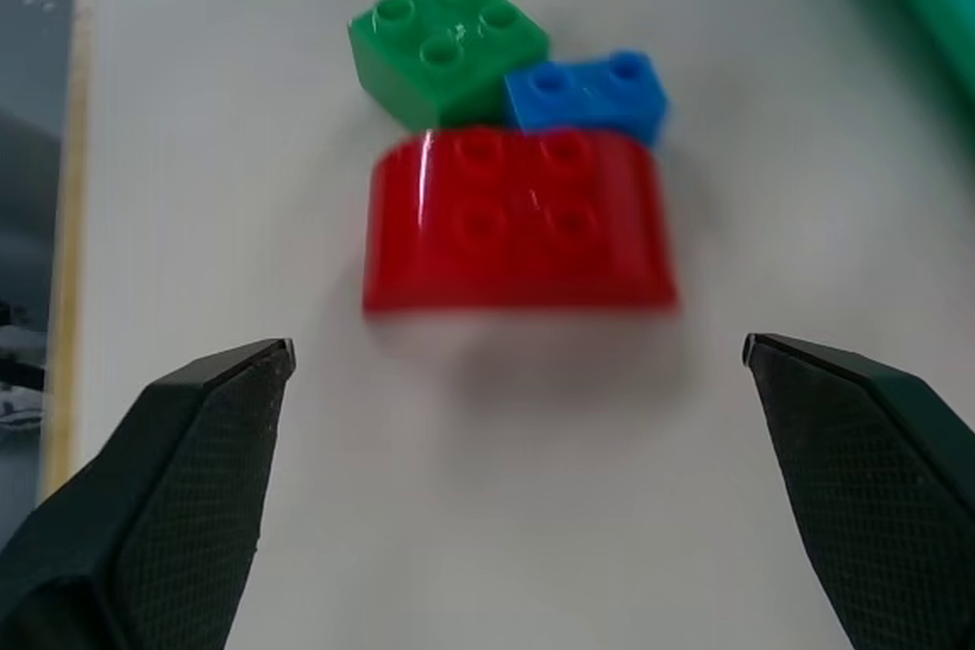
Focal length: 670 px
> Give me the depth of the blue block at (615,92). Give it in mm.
142 mm.
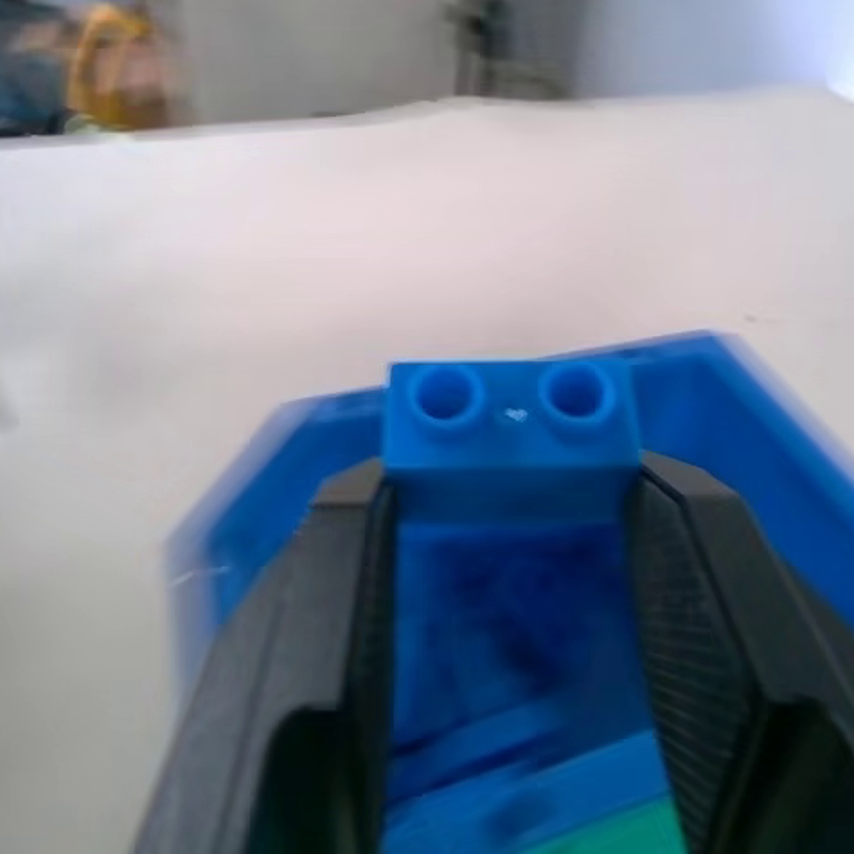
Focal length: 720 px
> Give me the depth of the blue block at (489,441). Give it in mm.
90 mm.
